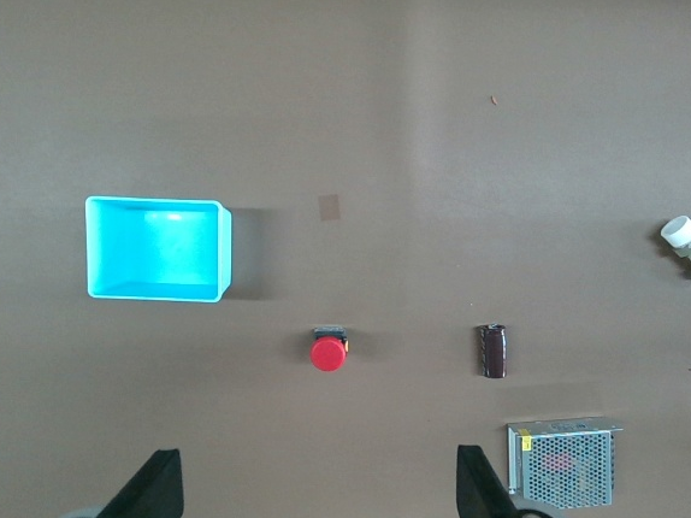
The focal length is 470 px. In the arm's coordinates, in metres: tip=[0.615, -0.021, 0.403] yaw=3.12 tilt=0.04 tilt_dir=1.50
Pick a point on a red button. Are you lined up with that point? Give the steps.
Red button: pixel (328, 351)
Going straight down, the gripper lands at: (344, 291)
Gap right in the picture ≈ -0.018 m
Gap up in the picture ≈ -0.056 m
Picture right, in the arm's axes = (cos(yaw), sin(yaw)) = (cos(3.12), sin(3.12)) = (-1.000, 0.022)
Picture up, in the arm's axes = (-sin(yaw), cos(yaw)) = (-0.022, -1.000)
Move = gap right * picture right + gap up * picture up = -0.018 * (-1.000, 0.022) + (-0.056) * (-0.022, -1.000) = (0.019, 0.056) m
Goal = tip + move = (0.615, -0.021) + (0.019, 0.056) = (0.634, 0.035) m
Length of the move = sqrt(0.019^2 + 0.056^2) = 0.059 m
Lined up (within 0.02 m)? 0.059 >= 0.02, so no
